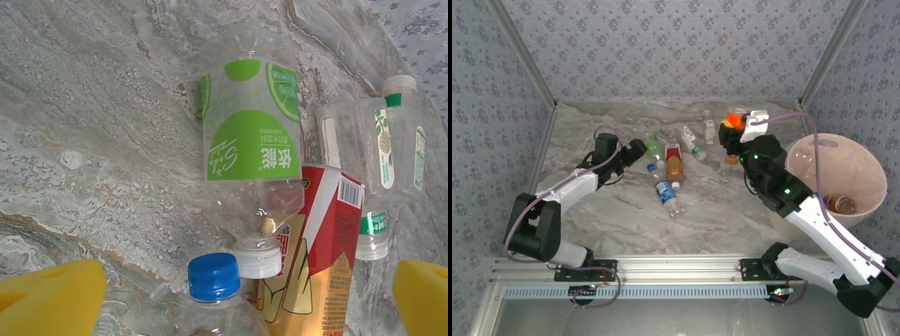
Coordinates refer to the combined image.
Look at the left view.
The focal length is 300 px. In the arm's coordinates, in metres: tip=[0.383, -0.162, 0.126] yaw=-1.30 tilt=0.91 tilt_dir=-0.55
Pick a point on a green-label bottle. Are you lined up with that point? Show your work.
Green-label bottle: pixel (253, 147)
Spot straight below the gripper: (121, 242)
Gap right in the image ≈ 0.054 m
Gap up in the image ≈ 0.056 m
Image right, in the arm's axes = (cos(yaw), sin(yaw)) = (cos(-1.30), sin(-1.30)) = (0.267, -0.964)
Image up, in the arm's axes = (-sin(yaw), cos(yaw)) = (0.964, 0.267)
Move = gap right * image right + gap up * image up = 0.054 * (0.267, -0.964) + 0.056 * (0.964, 0.267) = (0.068, -0.037) m
New position = tip + move = (0.383, -0.162) + (0.068, -0.037) = (0.451, -0.199) m
Length of the move = sqrt(0.068^2 + (-0.037)^2) = 0.077 m
Lined up (within 0.02 m)? 0.077 >= 0.02, so no
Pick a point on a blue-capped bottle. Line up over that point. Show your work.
Blue-capped bottle: pixel (214, 285)
Spot straight below the gripper: (121, 242)
Gap right in the image ≈ 0.035 m
Gap up in the image ≈ -0.022 m
Image right, in the arm's axes = (cos(yaw), sin(yaw)) = (cos(-1.30), sin(-1.30)) = (0.267, -0.964)
Image up, in the arm's axes = (-sin(yaw), cos(yaw)) = (0.964, 0.267)
Move = gap right * image right + gap up * image up = 0.035 * (0.267, -0.964) + (-0.022) * (0.964, 0.267) = (-0.012, -0.040) m
New position = tip + move = (0.383, -0.162) + (-0.012, -0.040) = (0.371, -0.202) m
Length of the move = sqrt((-0.012)^2 + (-0.040)^2) = 0.042 m
Lined up already (within 0.02 m)? 0.042 >= 0.02, so no
